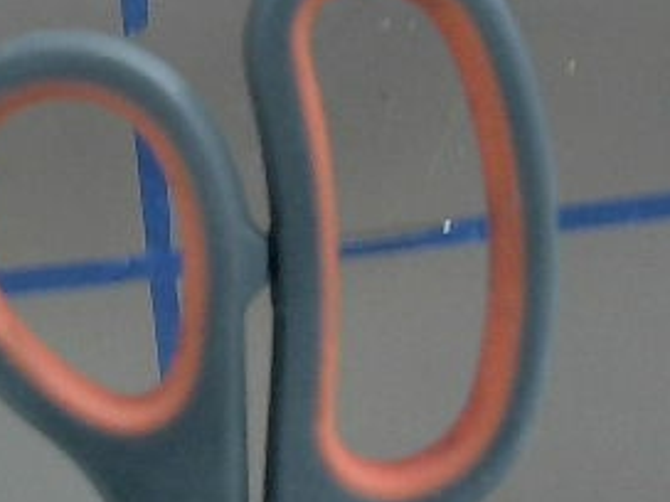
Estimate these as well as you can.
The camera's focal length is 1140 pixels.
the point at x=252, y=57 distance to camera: 142 millimeters
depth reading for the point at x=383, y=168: 428 millimeters
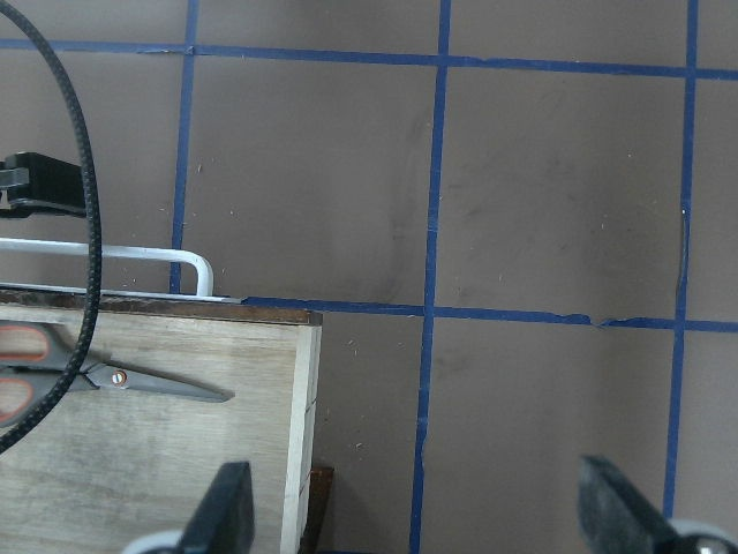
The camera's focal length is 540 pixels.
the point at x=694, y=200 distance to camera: 507 millimeters
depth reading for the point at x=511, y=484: 508 millimeters
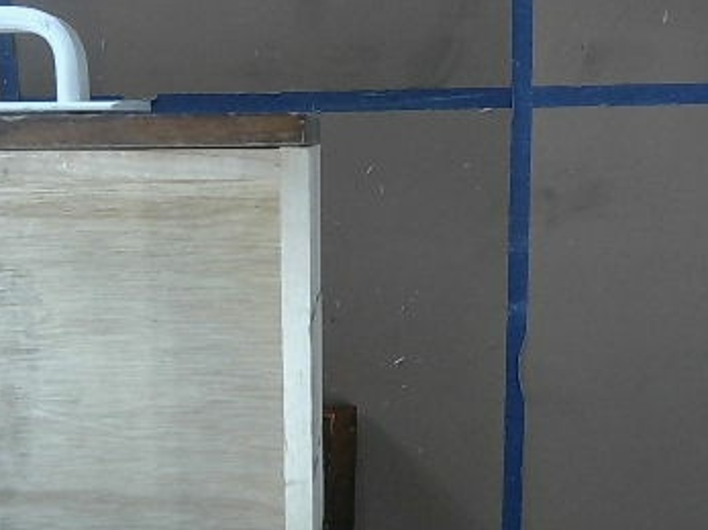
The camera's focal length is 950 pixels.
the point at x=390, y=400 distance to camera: 484 millimeters
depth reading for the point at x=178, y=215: 340 millimeters
